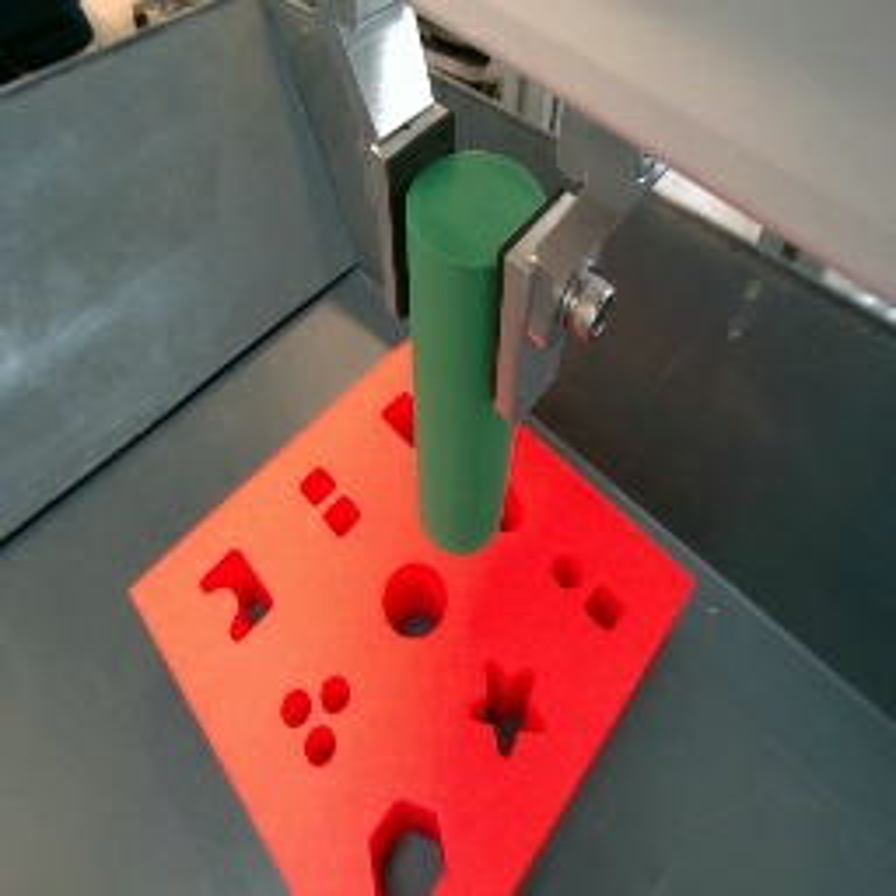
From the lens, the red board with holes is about 28.1cm away.
